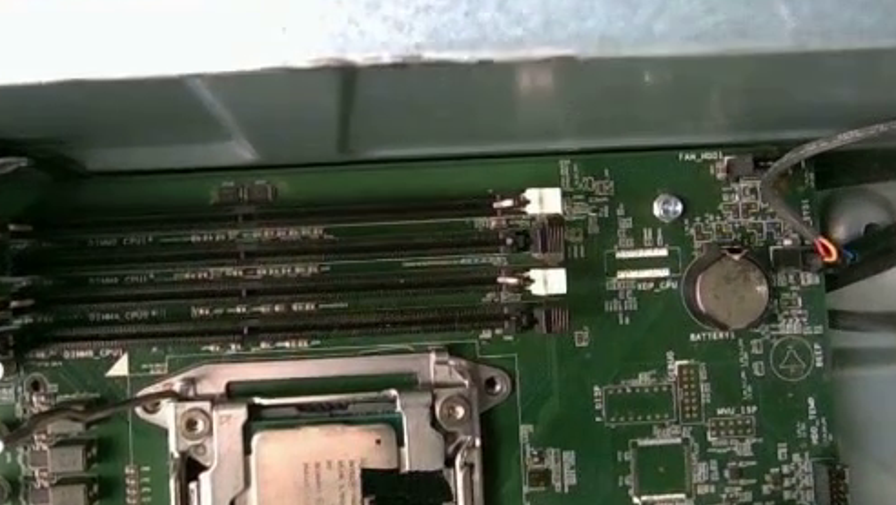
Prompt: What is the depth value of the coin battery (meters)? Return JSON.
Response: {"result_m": 0.195}

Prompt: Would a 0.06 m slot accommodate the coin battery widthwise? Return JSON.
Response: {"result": true}

